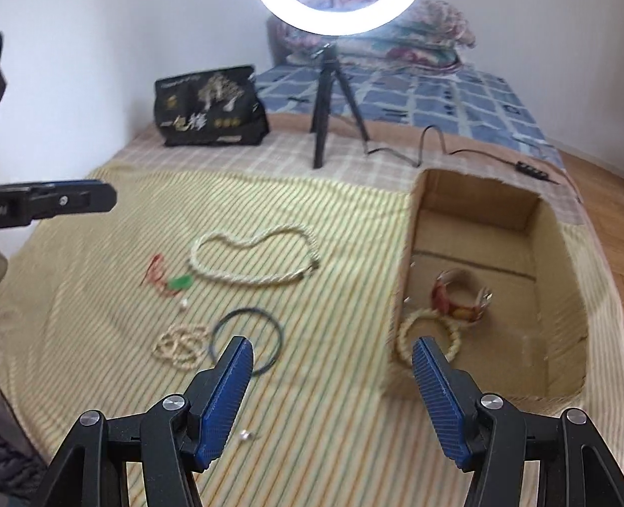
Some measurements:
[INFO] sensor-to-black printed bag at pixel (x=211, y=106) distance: 509 millimeters.
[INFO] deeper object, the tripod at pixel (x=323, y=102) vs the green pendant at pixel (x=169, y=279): The tripod.
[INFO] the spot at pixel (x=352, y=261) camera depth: 325 millimeters.
